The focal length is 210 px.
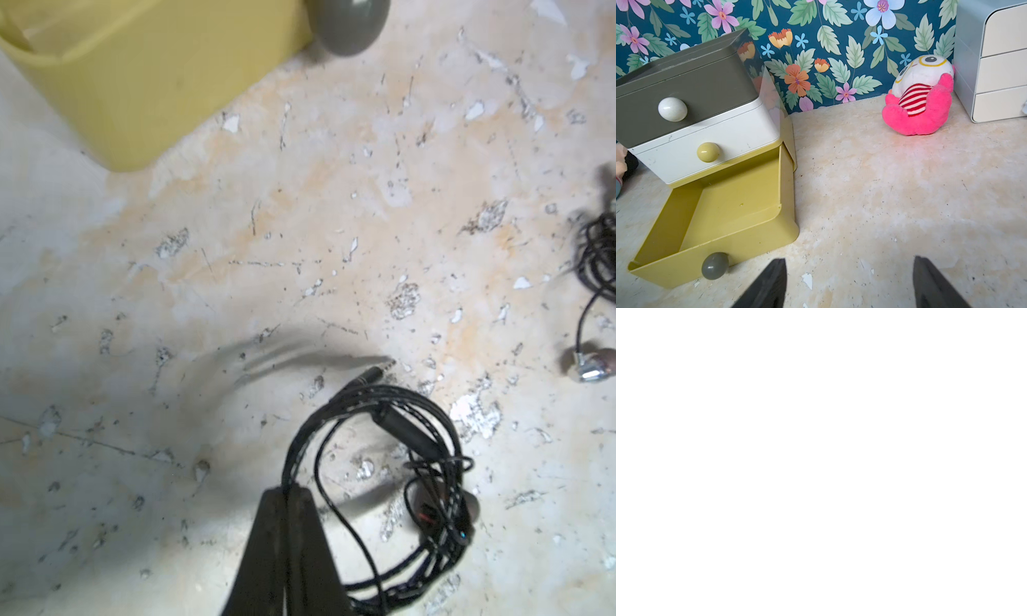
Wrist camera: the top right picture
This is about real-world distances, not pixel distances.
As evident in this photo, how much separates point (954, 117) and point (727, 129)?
1.294 feet

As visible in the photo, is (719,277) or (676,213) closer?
(719,277)

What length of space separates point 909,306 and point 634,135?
0.40 metres

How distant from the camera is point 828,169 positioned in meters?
0.38

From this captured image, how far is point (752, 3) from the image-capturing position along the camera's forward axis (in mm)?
479

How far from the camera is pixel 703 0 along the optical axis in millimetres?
489

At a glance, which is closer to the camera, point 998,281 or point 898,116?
point 998,281

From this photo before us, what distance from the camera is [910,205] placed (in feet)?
0.89

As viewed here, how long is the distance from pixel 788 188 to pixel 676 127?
17.6 centimetres

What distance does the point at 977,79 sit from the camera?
294mm

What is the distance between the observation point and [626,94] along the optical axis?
0.937ft

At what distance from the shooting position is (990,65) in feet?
0.91

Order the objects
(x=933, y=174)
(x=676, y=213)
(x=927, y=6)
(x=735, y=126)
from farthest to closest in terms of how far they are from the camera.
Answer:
1. (x=927, y=6)
2. (x=676, y=213)
3. (x=735, y=126)
4. (x=933, y=174)

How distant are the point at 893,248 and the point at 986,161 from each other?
186mm

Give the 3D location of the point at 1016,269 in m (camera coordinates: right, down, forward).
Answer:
(0.190, 0.106, 0.182)

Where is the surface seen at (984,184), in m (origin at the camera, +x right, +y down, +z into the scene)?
(0.218, 0.038, 0.253)

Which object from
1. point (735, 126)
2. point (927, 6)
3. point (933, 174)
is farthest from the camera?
point (927, 6)

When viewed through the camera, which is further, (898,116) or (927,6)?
(927,6)

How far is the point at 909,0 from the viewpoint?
0.42 metres

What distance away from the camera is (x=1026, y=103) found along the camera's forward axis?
29.3cm

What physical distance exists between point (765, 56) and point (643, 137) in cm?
33.1

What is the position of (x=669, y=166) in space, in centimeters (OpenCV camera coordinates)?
(-23.6, 1.9, 35.1)

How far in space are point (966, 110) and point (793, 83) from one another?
16.66 inches
